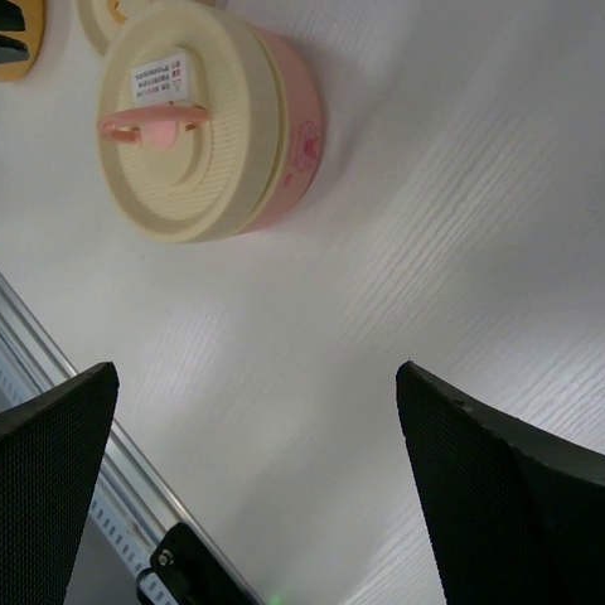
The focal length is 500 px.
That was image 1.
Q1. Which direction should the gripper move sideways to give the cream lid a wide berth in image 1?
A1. right

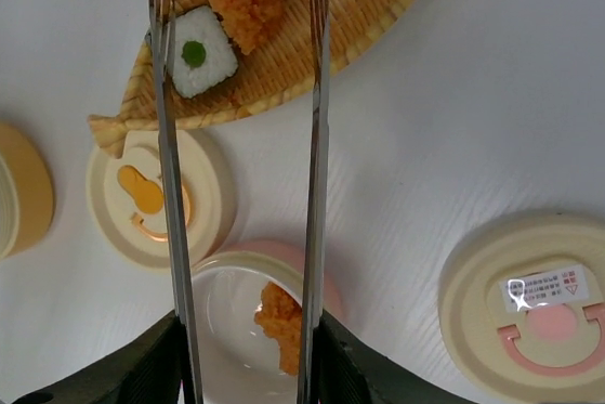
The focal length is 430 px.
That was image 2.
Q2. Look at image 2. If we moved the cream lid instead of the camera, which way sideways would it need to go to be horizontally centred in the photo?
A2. left

